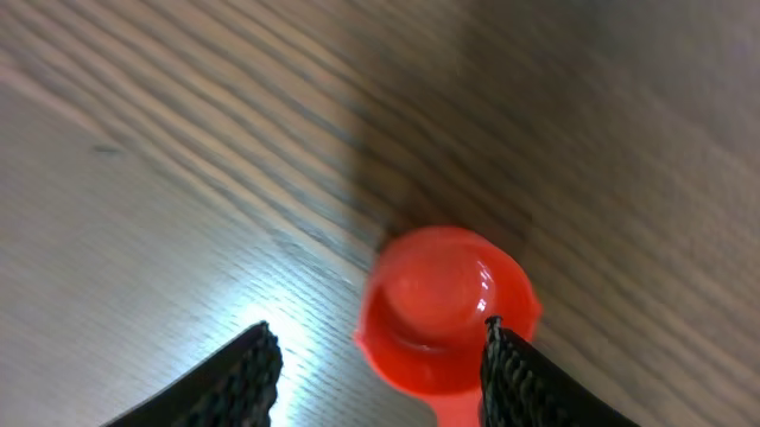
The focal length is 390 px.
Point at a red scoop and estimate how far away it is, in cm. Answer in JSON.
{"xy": [447, 282], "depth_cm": 15.9}
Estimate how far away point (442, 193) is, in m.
0.164
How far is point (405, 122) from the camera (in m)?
0.160
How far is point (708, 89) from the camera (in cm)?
16.3
